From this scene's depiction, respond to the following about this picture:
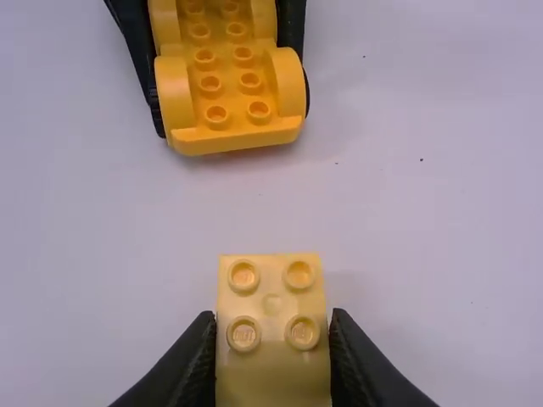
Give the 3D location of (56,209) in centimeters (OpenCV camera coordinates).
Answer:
(-8.4, 0.1, 12.7)

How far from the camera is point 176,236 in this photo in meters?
0.126

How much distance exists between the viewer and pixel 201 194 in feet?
0.443

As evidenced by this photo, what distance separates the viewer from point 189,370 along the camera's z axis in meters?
0.065

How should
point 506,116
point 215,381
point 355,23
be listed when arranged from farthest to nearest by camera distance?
point 355,23 → point 506,116 → point 215,381

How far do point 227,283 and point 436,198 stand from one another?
9.9 cm

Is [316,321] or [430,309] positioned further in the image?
[430,309]

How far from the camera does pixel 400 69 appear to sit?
0.593 feet

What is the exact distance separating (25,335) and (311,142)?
0.422ft

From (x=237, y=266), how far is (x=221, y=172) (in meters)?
0.055

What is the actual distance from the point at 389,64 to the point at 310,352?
160 mm

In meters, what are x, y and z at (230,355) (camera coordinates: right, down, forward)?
(-0.011, 0.039, 0.088)

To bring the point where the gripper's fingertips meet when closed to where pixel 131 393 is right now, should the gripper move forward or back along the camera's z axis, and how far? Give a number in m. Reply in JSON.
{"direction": "back", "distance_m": 0.039}

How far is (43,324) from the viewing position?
108 millimetres

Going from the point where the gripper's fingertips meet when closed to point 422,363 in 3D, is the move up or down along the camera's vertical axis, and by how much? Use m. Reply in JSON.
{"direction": "down", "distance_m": 0.017}

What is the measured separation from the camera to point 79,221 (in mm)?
126

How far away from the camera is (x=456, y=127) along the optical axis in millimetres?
163

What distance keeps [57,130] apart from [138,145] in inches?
1.47

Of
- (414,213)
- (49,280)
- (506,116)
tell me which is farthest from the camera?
(506,116)

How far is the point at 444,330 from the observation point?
4.57 inches

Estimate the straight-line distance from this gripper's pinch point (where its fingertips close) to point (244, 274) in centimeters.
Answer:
1.8

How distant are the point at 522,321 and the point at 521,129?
100 mm

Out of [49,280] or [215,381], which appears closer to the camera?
[215,381]

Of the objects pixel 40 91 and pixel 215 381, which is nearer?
pixel 215 381

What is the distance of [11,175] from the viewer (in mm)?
133

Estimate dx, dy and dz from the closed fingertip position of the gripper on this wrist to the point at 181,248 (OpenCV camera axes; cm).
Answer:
(-3.4, -2.0, 2.9)

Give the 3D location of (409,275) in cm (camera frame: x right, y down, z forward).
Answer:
(5.1, 2.6, 12.5)
